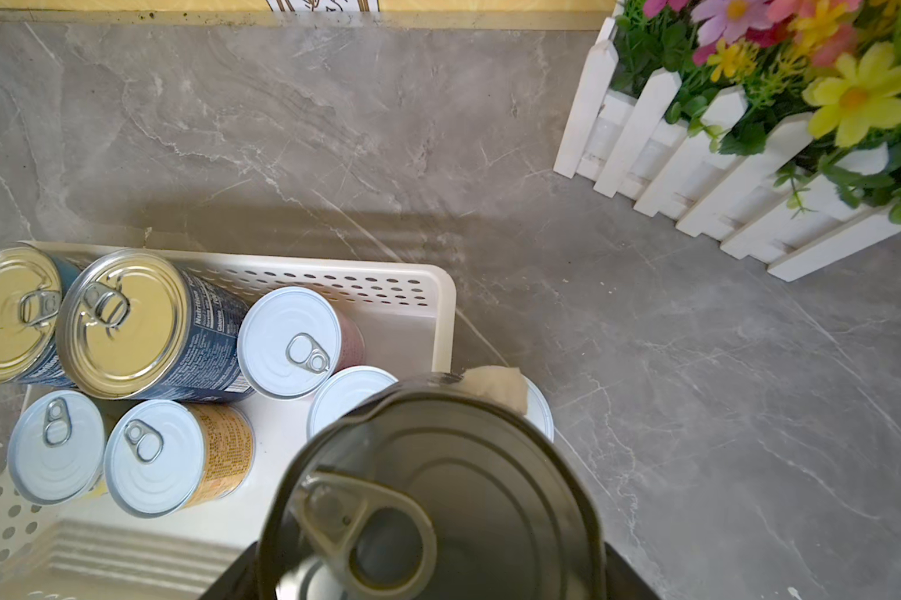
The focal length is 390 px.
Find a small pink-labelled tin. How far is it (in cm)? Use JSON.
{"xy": [301, 342], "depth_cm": 27.4}
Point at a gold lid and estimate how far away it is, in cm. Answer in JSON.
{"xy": [122, 330], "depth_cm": 23.7}
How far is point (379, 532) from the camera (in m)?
0.083
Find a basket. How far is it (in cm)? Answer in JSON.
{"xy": [45, 593], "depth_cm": 30.7}
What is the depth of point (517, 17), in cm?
38.2
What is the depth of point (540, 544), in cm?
8.1
